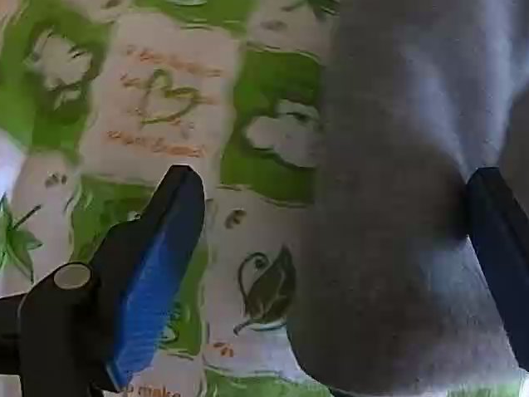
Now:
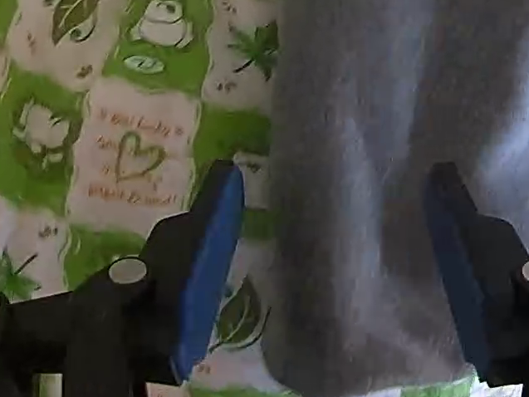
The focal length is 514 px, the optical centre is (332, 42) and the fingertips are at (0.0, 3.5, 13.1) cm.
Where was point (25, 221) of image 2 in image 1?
[30, 165]
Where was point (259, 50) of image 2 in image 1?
out of view
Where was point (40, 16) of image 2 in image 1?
out of view
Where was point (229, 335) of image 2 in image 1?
[259, 314]
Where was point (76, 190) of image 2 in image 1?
[93, 133]
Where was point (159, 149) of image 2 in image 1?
[192, 92]
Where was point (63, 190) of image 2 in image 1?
[77, 132]
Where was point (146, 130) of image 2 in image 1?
[179, 69]
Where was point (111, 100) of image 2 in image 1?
[141, 34]
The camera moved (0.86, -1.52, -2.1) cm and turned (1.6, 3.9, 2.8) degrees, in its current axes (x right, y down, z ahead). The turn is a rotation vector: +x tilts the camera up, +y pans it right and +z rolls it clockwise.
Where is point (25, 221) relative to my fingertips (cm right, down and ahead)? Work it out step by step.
Same point in image 1: (30, 165)
Lens distortion: too large to triangulate
Estimated depth ~ 13.1 cm
Right of the camera ~ -9.5 cm
Down from the camera ~ 5.5 cm
Offset = (right, down, depth) - fingertips = (-9.5, 5.5, 13.1) - (0.0, 3.5, 13.1) = (-9.5, 2.0, 0.0) cm
Would closing now pinch that exact spot? no
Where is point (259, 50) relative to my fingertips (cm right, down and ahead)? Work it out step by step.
Same point in image 1: out of view, so can't triangulate
Estimated depth ~ 19.3 cm
Right of the camera = (x - centre x) * depth / focal length = (259 - 332) * 19.3 / 514 = -2.7 cm
Down from the camera = (y - centre y) * depth / focal length = (50 - 42) * 19.3 / 514 = 0.3 cm
Offset = (right, down, depth) - fingertips = (-2.7, 0.3, 19.3) - (0.0, 3.5, 13.1) = (-2.7, -3.2, 6.2) cm
Would closing now pinch that exact spot? no
